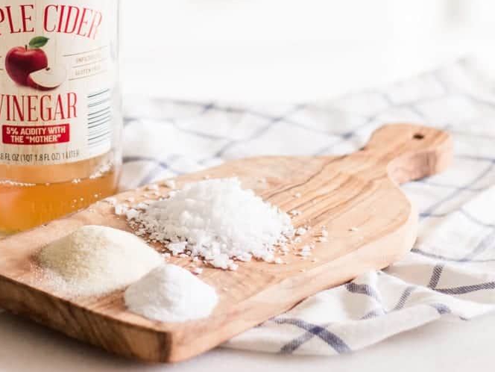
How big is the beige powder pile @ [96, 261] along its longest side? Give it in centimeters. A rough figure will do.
6
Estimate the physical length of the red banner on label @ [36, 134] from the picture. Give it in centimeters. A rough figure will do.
4
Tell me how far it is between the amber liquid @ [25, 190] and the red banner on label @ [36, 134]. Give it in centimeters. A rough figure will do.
3
